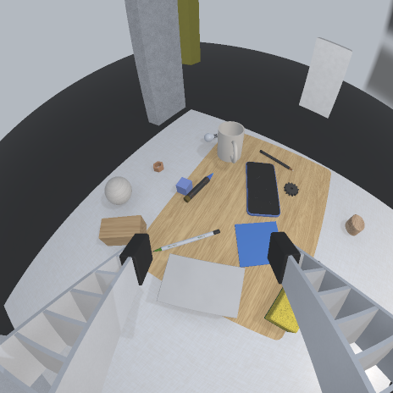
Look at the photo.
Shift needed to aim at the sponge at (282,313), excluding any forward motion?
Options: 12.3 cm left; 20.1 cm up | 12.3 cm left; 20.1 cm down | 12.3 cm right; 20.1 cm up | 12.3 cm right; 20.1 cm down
12.3 cm right; 20.1 cm down
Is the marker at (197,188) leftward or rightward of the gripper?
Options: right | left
left
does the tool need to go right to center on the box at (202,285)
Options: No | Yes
No
